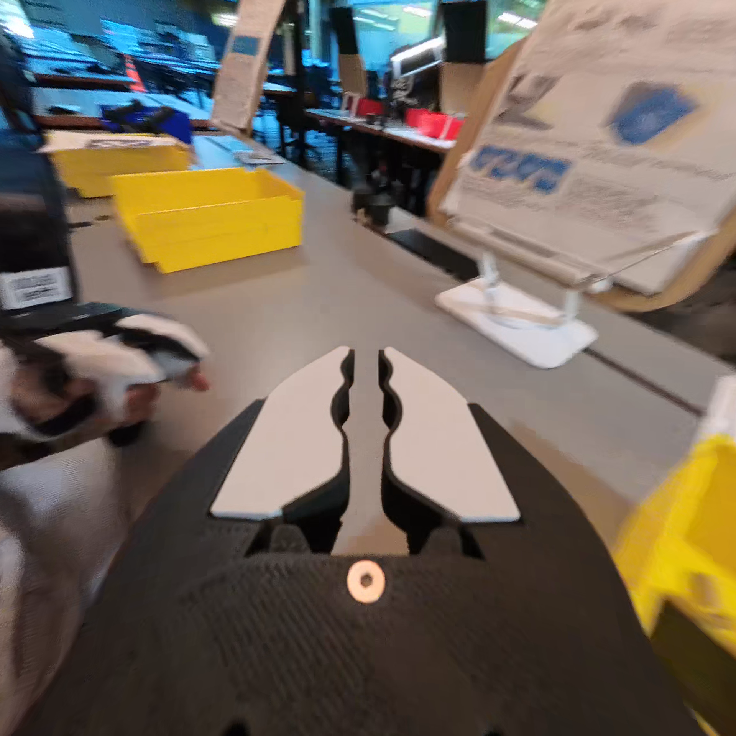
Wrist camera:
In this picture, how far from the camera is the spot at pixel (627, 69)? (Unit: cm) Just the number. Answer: 31.6
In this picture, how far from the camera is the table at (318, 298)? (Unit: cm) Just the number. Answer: 51.9
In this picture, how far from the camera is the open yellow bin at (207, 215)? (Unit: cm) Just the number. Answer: 50.2
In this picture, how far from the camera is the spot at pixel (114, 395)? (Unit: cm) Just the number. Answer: 20.9
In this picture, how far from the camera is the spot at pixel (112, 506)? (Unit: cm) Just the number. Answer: 26.0
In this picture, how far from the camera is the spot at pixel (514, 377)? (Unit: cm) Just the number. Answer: 41.9
